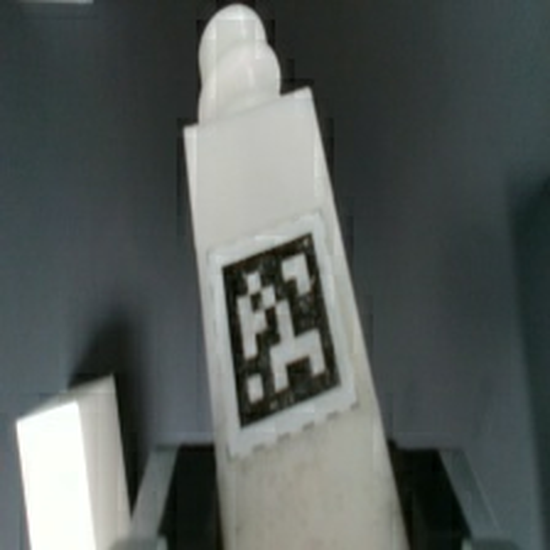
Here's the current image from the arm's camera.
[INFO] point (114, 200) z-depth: 15.7 centimetres.
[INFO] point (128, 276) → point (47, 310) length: 3.3 centimetres.
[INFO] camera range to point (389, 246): 15.9 centimetres.
